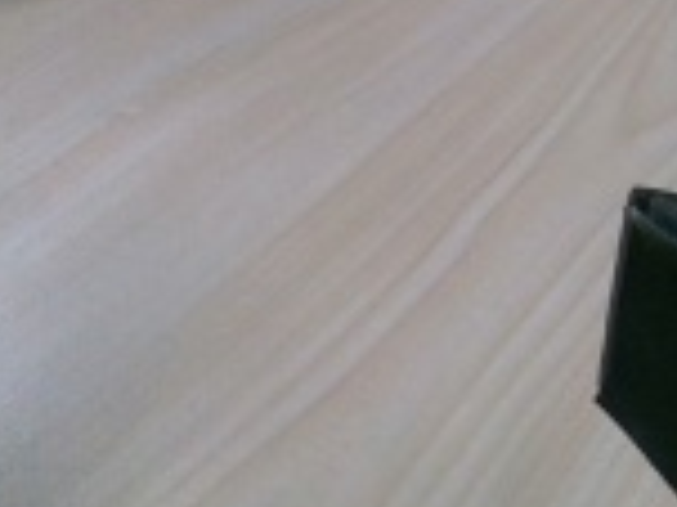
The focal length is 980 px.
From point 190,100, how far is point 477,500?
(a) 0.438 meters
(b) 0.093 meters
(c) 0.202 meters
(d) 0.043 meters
b
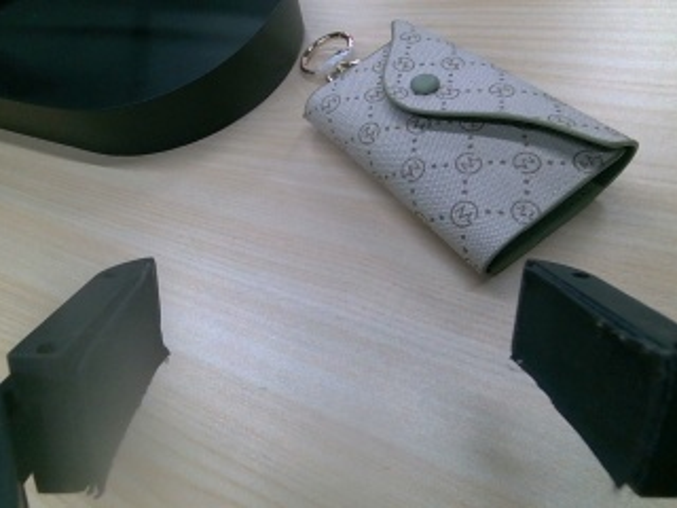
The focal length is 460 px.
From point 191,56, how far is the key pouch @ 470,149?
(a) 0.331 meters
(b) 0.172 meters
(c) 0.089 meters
b
